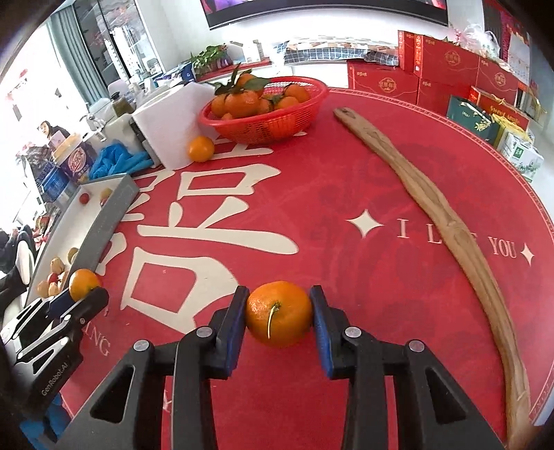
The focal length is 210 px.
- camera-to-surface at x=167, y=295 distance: 6.1 inches.
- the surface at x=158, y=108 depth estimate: 7.3 inches.
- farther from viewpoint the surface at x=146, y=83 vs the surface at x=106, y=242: The surface at x=146, y=83.
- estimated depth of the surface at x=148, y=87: 10.1 inches.
